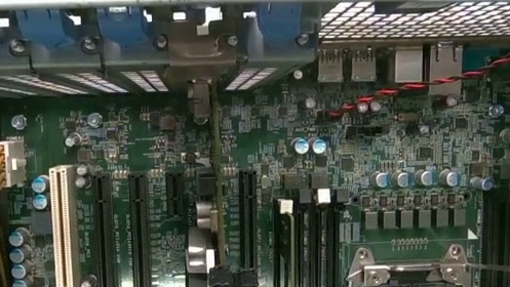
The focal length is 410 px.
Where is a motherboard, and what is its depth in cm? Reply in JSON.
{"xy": [351, 209], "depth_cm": 23.3}
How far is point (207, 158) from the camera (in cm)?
22.8
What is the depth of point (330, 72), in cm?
21.1
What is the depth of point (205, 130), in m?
0.227
